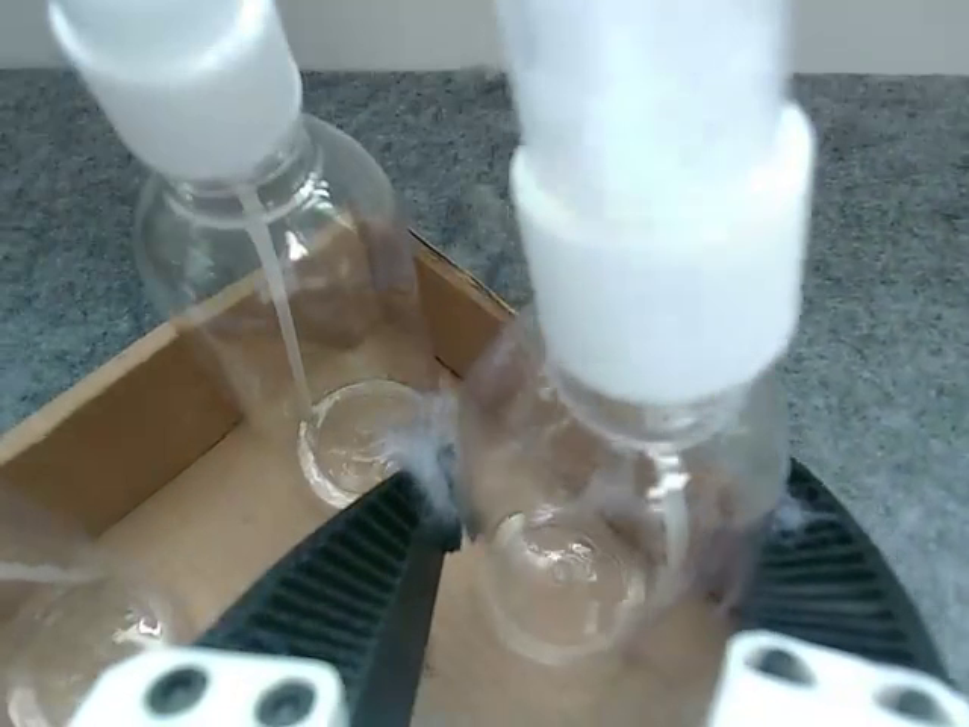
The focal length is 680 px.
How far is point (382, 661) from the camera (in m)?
0.088
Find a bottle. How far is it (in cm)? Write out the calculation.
Pixel: (274, 249)
Opposite edges: (142, 275), (385, 178)
Span in the image = √((385 − 142)² + (275 − 178)²) = 262 px
Real span ≈ 4.1 cm
Distance from the camera = focal length × real span / span in the image = 680 × 4.1 / 262 = 10.6 cm
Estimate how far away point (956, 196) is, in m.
0.213
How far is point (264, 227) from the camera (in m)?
0.097
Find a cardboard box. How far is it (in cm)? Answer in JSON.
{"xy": [143, 453], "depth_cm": 16.2}
